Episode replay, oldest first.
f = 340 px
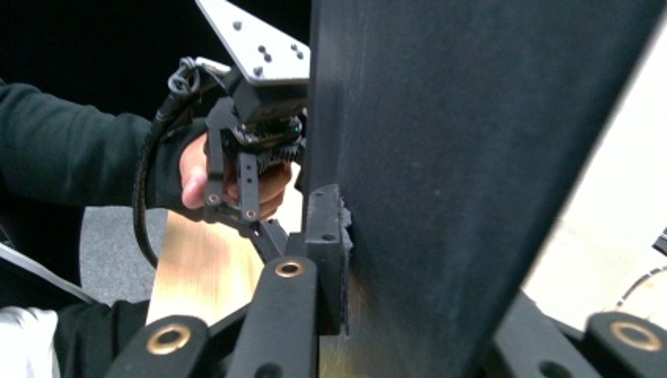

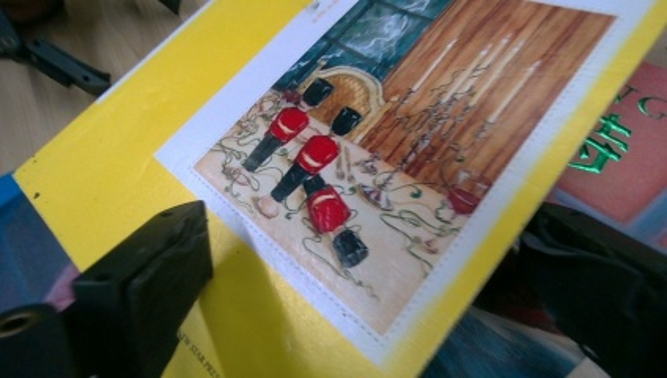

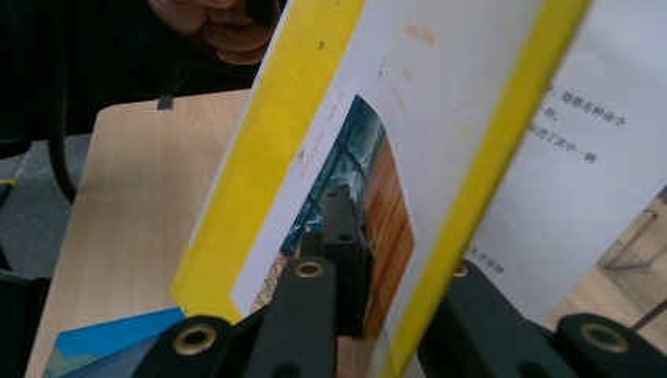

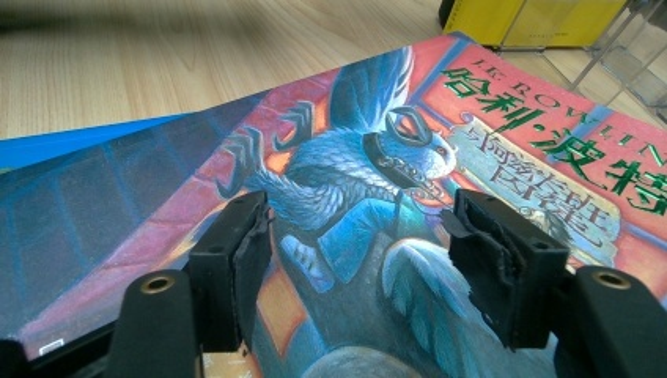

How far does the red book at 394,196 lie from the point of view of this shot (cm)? 12.8 centimetres
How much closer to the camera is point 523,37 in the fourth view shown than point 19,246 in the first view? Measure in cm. 14.6 centimetres
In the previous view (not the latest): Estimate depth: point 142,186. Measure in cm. 36.2 centimetres
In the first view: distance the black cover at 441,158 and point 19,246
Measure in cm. 57.3 centimetres
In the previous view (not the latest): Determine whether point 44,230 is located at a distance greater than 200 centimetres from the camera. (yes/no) No
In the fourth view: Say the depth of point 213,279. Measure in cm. 6.5 centimetres
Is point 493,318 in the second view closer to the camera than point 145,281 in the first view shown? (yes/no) Yes
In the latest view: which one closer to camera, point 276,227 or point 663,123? Point 276,227
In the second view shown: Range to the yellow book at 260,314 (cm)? 9.1 centimetres
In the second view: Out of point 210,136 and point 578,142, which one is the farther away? Point 210,136
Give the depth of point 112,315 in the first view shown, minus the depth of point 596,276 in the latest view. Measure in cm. 31.0 centimetres
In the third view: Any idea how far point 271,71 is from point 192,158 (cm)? 27.8 centimetres
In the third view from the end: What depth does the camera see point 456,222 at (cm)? 8.8 centimetres
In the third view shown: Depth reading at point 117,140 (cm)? 42.6 centimetres
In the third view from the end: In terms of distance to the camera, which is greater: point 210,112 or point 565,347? Point 210,112
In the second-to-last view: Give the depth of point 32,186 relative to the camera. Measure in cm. 125.0 centimetres
